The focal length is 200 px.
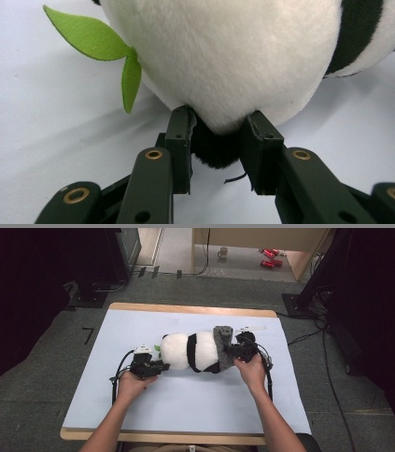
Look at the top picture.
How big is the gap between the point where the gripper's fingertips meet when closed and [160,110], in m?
0.049

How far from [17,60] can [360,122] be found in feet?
0.997

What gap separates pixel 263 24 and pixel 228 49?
0.068ft

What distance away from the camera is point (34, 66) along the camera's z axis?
132 millimetres

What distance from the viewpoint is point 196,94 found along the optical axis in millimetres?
92

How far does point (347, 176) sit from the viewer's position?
173 millimetres

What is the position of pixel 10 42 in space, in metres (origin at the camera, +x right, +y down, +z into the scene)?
(-0.124, -0.046, 0.134)

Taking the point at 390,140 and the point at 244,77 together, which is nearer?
the point at 244,77

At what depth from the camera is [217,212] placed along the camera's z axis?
12.6 cm

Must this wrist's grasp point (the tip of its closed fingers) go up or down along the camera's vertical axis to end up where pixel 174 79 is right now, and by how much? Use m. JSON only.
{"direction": "up", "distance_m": 0.022}

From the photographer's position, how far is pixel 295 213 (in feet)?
0.214

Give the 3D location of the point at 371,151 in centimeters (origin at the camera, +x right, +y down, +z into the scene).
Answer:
(16.9, 3.8, 19.5)

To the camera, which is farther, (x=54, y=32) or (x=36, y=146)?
(x=54, y=32)

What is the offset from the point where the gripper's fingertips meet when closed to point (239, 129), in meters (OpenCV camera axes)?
(0.011, 0.001, -0.017)

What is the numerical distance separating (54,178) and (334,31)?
17.1 centimetres

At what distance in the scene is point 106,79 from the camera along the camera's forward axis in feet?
0.470

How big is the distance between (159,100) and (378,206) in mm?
126

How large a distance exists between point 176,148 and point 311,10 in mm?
95

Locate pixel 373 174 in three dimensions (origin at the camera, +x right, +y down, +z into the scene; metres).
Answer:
(0.160, 0.057, 0.182)

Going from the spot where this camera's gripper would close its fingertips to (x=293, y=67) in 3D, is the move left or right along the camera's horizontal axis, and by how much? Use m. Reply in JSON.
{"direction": "right", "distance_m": 0.034}

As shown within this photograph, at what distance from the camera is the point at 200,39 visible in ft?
0.263

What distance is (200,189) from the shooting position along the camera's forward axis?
0.128 meters

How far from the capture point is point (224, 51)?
9.6 cm

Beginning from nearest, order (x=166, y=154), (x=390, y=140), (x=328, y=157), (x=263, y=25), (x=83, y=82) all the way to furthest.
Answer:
(x=166, y=154) < (x=263, y=25) < (x=83, y=82) < (x=328, y=157) < (x=390, y=140)

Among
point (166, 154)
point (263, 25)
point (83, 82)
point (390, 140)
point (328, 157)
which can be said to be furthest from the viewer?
point (390, 140)

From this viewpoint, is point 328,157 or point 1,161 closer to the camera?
point 1,161

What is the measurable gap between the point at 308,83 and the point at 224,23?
0.051 metres
